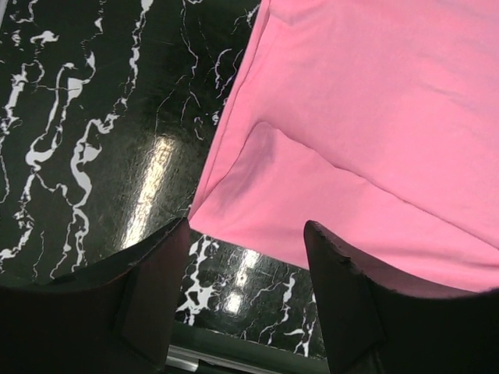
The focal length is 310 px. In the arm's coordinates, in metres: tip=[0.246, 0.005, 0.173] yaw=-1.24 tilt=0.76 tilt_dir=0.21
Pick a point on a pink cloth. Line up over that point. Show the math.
Pink cloth: at (359, 125)
Going straight down, the gripper lands at: (228, 191)
Offset right in the picture ≈ 0.135 m
Offset up in the picture ≈ 0.070 m
Picture right, in the arm's axes = (cos(yaw), sin(yaw)) = (cos(-1.24), sin(-1.24)) = (0.325, -0.946)
Picture up, in the arm's axes = (-sin(yaw), cos(yaw)) = (0.946, 0.325)
Move = offset right × picture right + offset up × picture up = 0.135 × (0.325, -0.946) + 0.070 × (0.946, 0.325) = (0.110, -0.105) m
Goal = tip + move = (0.246, 0.005) + (0.110, -0.105) = (0.356, -0.100) m
Length of the move = √(0.110² + (-0.105)²) = 0.152 m
Lined up to begin with (within 0.02 m)? 0.152 ≥ 0.02, so no
